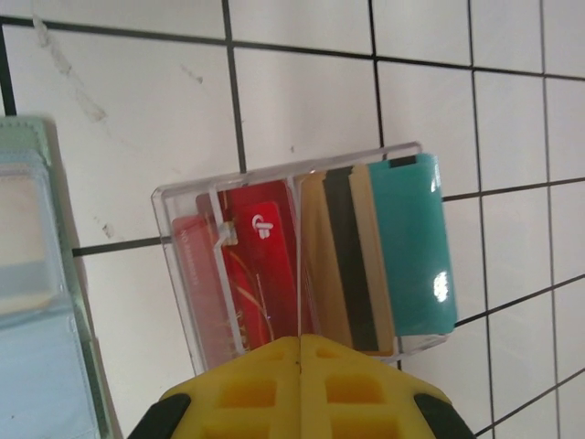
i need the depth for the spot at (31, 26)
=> 15.2 cm
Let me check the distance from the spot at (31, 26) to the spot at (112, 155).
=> 6.0 cm
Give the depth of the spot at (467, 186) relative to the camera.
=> 28.4 cm
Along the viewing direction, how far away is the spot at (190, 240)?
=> 16.9 cm
